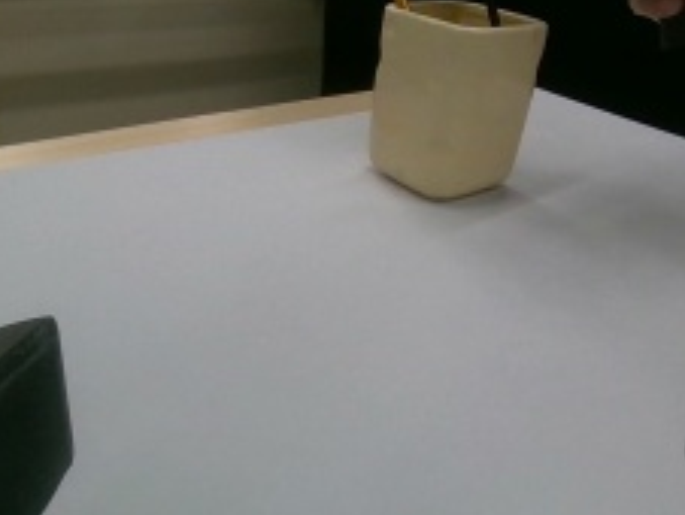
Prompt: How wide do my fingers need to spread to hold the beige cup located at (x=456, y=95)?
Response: I'd say 9.7 cm.

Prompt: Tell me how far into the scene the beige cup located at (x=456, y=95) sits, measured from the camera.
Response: It's about 39.0 cm away.

